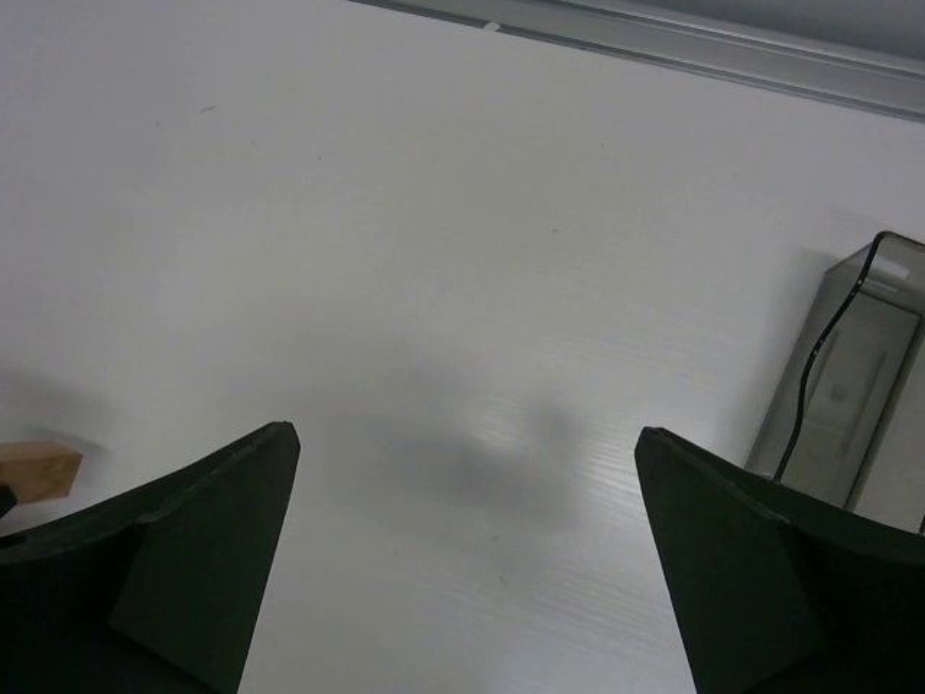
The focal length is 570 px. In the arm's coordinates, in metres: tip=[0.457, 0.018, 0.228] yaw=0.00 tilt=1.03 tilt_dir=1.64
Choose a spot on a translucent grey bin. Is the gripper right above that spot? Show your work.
Translucent grey bin: pixel (865, 357)
Spot straight below the gripper: (507, 447)
Offset right in the picture ≈ 0.230 m
Offset up in the picture ≈ 0.055 m
Picture right, in the arm's axes = (cos(yaw), sin(yaw)) = (cos(0.00), sin(0.00)) = (1.000, 0.000)
Picture up, in the arm's axes = (-sin(yaw), cos(yaw)) = (0.000, 1.000)
Move = offset right × picture right + offset up × picture up = 0.230 × (1.000, 0.000) + 0.055 × (0.000, 1.000) = (0.230, 0.055) m
Goal = tip + move = (0.457, 0.018) + (0.230, 0.055) = (0.687, 0.073) m
Length of the move = √(0.230² + 0.055²) = 0.236 m
Lined up (within 0.02 m)? 0.236 ≥ 0.02, so no
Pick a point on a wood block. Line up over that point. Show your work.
Wood block: pixel (36, 469)
Spot straight below the gripper: (507, 447)
Offset right in the picture ≈ -0.282 m
Offset up in the picture ≈ -0.013 m
Picture right, in the arm's axes = (cos(yaw), sin(yaw)) = (cos(0.00), sin(0.00)) = (1.000, 0.000)
Picture up, in the arm's axes = (-sin(yaw), cos(yaw)) = (0.000, 1.000)
Move = offset right × picture right + offset up × picture up = -0.282 × (1.000, 0.000) + (-0.013) × (0.000, 1.000) = (-0.282, -0.013) m
Goal = tip + move = (0.457, 0.018) + (-0.282, -0.013) = (0.175, 0.005) m
Length of the move = √((-0.282)² + (-0.013)²) = 0.282 m
Lined up before the move (within 0.02 m)? 0.282 ≥ 0.02, so no
